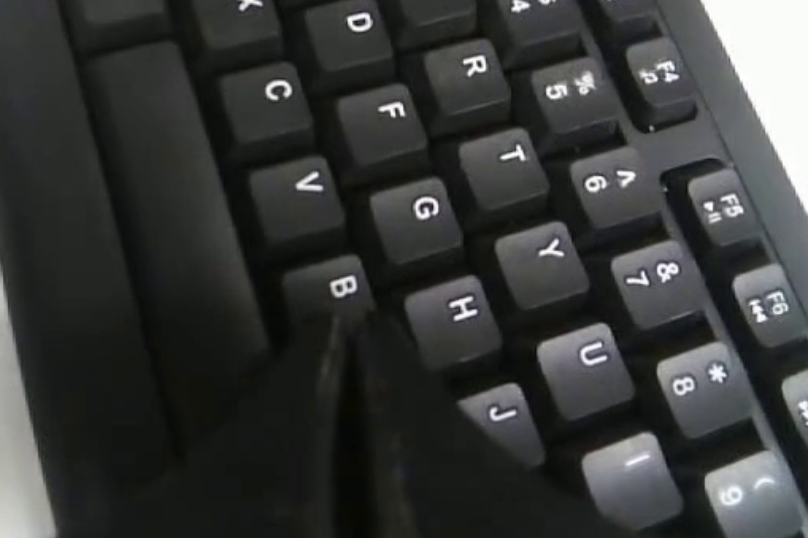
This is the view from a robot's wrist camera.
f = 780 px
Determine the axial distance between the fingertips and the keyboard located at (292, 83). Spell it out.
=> Four centimetres
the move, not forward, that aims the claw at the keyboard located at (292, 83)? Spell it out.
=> Left by one centimetre; up by four centimetres
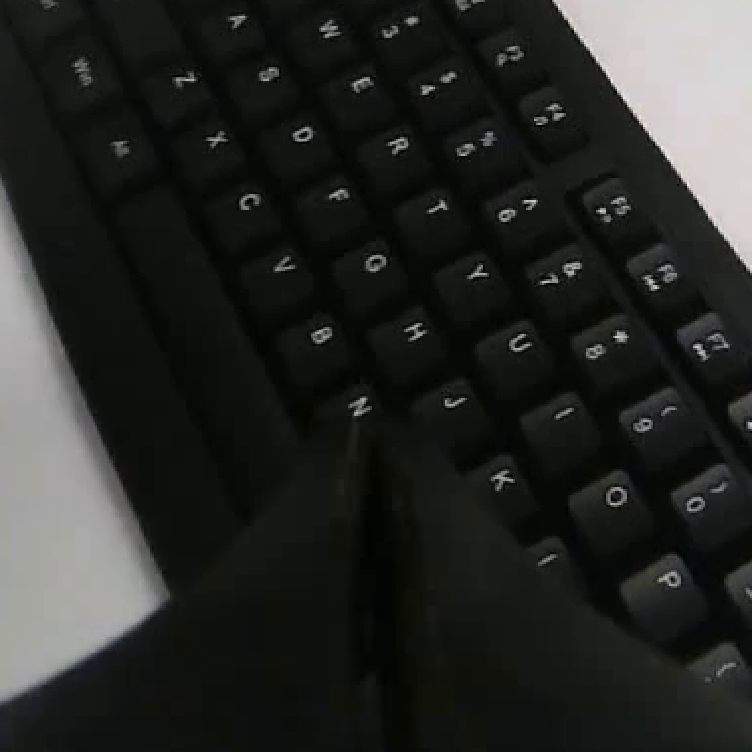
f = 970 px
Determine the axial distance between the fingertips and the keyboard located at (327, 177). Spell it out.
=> Thirteen centimetres
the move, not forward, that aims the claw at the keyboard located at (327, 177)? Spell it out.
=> Left by one centimetre; up by one centimetre
